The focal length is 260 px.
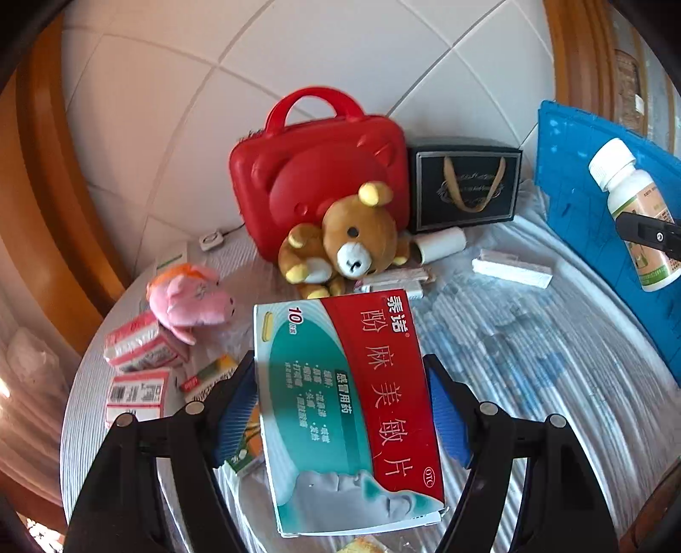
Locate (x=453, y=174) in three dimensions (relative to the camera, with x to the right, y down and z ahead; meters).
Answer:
(0.204, -0.200, 0.400)

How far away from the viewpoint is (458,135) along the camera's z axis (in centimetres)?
59.8

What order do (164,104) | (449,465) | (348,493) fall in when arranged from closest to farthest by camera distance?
(348,493)
(449,465)
(164,104)

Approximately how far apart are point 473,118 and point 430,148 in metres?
0.38

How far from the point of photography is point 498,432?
0.06m

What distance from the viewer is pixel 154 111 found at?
1.288 ft

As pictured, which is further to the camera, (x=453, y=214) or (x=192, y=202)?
(x=192, y=202)

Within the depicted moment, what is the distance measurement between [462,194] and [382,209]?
0.756 ft

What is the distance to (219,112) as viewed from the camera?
0.45 metres

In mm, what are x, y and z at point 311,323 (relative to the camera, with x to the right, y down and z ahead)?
(-11, 15, 106)

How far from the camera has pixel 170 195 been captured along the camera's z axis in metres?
0.54

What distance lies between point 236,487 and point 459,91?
3.013ft

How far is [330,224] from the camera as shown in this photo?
13.22 inches

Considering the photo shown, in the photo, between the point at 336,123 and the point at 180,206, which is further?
the point at 180,206

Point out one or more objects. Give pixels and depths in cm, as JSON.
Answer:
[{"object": "medicine box", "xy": [347, 409], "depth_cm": 9.1}]

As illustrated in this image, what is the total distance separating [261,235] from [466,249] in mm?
367

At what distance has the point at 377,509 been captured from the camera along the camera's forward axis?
66 mm

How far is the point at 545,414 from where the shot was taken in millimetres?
200
